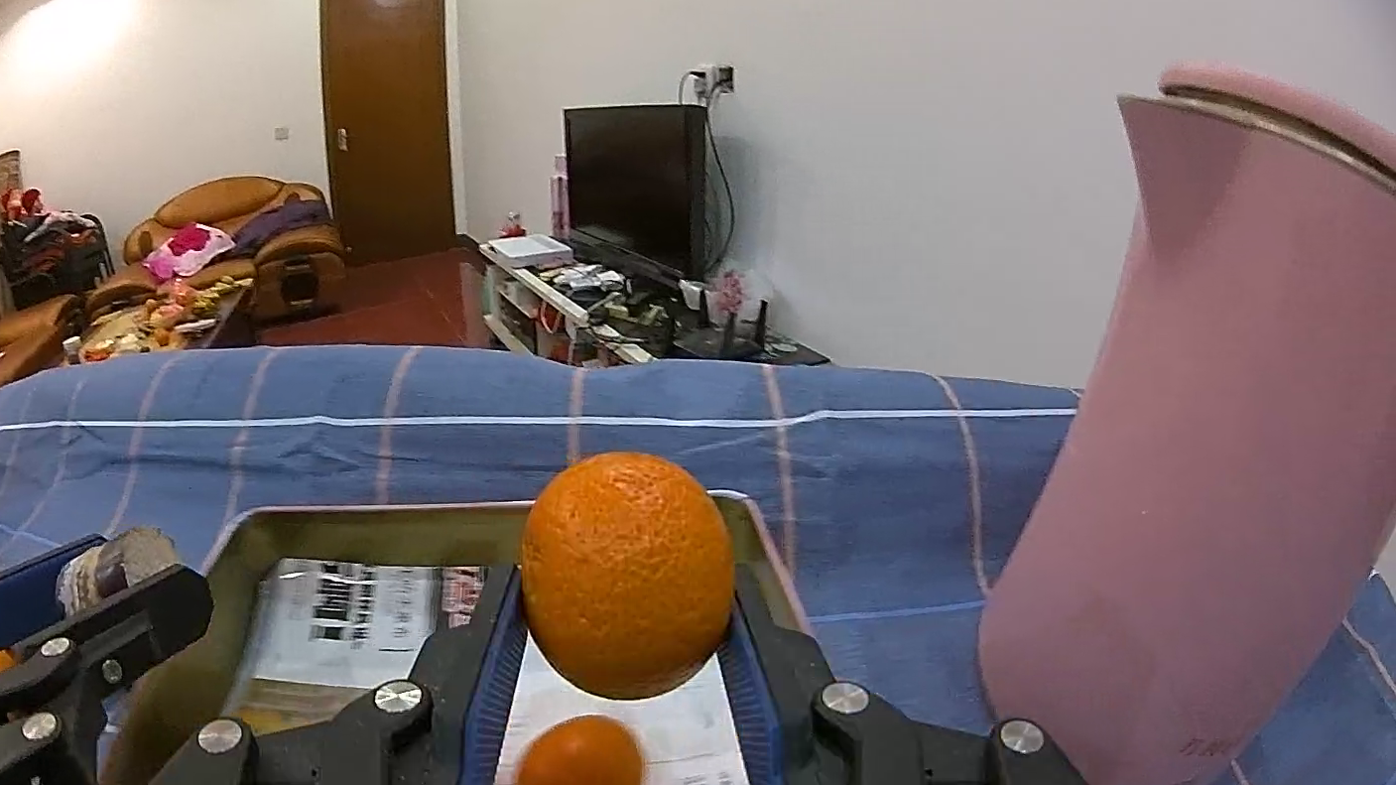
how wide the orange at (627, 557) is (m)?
Something like 0.04 meters.
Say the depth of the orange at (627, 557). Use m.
0.10 meters, roughly.
